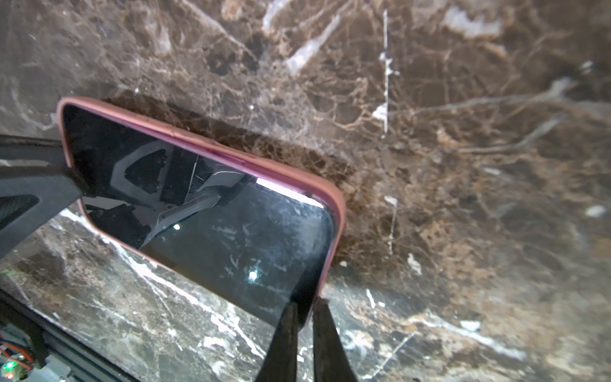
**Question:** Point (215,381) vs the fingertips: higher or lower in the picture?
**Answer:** lower

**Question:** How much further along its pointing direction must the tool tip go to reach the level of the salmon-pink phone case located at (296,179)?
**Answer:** 0.6 in

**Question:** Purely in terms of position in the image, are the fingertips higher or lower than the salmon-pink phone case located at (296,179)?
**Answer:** lower

